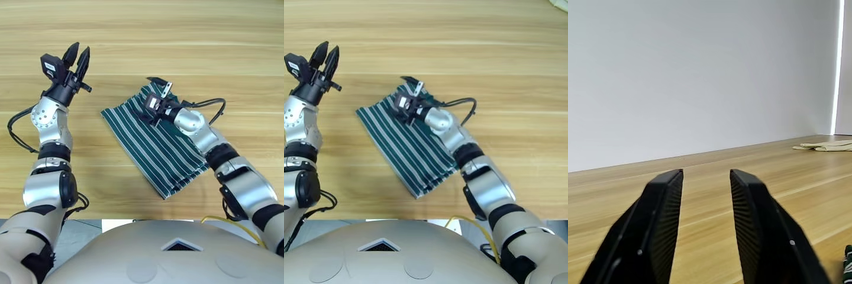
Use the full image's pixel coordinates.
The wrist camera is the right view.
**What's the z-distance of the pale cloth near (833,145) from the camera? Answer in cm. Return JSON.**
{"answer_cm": 71.0}

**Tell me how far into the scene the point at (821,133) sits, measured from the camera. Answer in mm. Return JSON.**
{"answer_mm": 1002}

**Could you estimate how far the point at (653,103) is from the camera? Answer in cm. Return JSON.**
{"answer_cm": 61.9}

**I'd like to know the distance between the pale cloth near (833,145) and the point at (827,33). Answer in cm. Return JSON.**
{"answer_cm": 57.7}

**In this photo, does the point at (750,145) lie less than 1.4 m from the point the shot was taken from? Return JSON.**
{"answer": true}

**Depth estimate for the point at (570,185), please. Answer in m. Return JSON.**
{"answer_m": 0.429}

